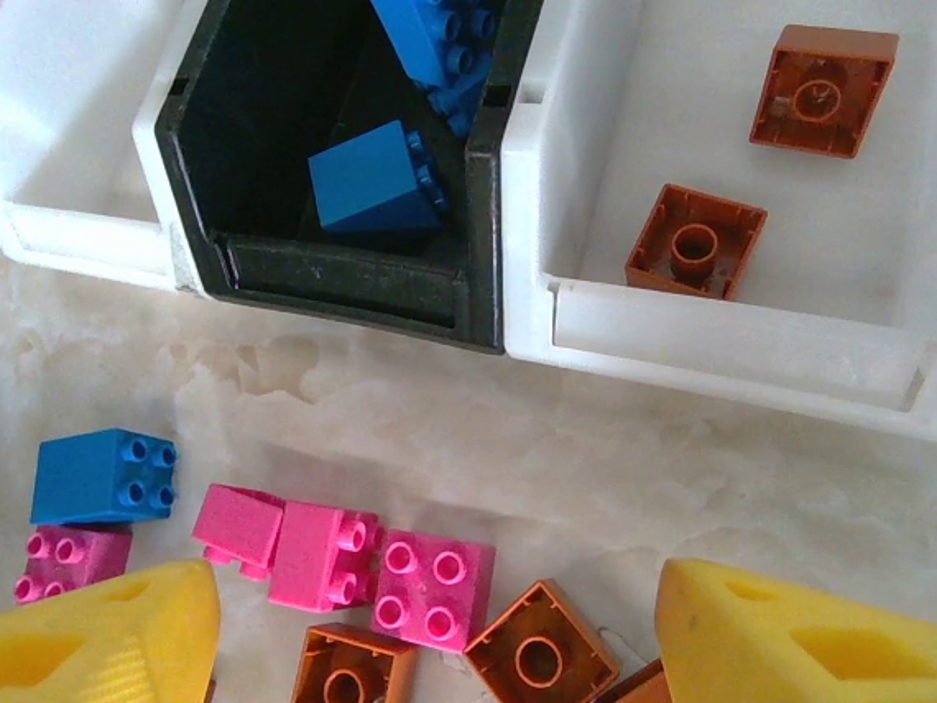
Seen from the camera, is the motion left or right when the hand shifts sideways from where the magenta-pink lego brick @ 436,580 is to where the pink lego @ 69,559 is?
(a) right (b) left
(b)
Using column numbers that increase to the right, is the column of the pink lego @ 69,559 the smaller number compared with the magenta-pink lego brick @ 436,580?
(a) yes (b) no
(a)
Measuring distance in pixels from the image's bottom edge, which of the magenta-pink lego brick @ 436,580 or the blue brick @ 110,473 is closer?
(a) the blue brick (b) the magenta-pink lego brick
(b)
